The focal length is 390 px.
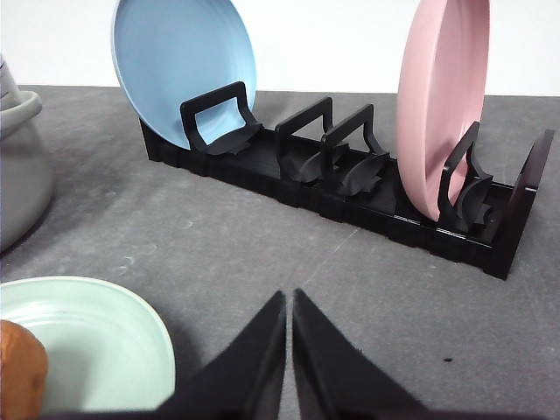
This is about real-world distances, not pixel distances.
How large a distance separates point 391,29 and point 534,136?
0.271 m

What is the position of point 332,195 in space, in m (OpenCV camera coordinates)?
(0.042, -0.012, 0.362)

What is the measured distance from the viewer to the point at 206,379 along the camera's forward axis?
7.6 cm

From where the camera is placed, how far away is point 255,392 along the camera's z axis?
72mm

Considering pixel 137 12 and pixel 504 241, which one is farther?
pixel 137 12

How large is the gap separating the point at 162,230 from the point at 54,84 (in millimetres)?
601

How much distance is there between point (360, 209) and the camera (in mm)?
352

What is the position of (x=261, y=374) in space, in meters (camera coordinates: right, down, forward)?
(-0.005, 0.032, 0.078)

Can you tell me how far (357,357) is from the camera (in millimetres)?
84

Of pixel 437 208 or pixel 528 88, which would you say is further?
pixel 528 88

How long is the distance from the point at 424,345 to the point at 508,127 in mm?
413

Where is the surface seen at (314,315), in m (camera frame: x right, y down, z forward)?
(0.007, 0.028, 0.106)

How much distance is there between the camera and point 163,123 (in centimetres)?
43.4

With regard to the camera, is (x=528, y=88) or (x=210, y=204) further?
(x=528, y=88)

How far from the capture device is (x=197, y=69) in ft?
1.576

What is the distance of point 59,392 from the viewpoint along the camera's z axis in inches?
8.87

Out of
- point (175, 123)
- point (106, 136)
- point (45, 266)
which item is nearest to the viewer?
point (45, 266)

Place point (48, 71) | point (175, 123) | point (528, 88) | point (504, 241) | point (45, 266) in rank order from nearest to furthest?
1. point (504, 241)
2. point (45, 266)
3. point (175, 123)
4. point (528, 88)
5. point (48, 71)

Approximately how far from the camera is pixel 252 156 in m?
0.474

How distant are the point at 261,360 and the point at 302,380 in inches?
0.74

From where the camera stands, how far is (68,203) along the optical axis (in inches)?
15.87

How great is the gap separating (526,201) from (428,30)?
0.130 metres

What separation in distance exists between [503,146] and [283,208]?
0.987ft
